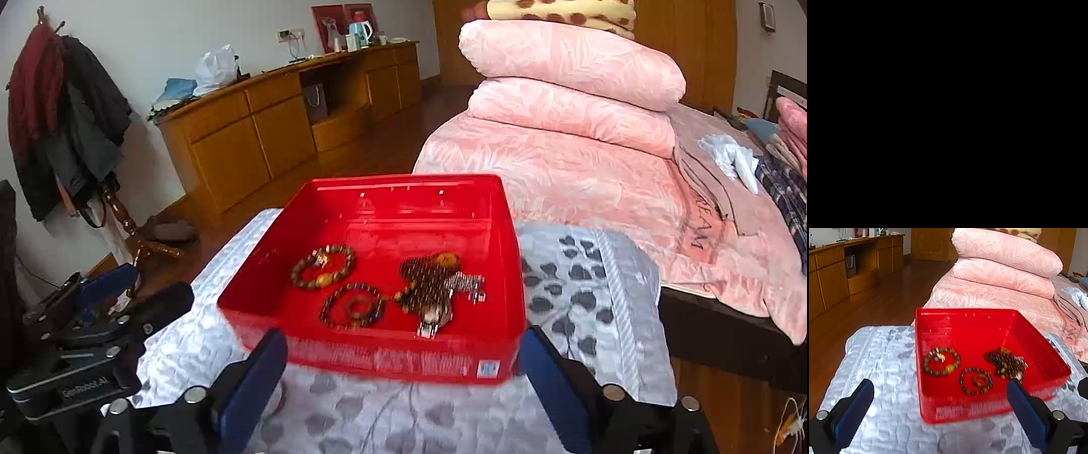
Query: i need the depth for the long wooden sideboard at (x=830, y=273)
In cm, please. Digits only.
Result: 118.9
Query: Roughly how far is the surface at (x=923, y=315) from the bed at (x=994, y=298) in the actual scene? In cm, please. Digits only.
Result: 52.1
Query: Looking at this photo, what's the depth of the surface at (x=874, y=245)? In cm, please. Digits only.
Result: 175.2
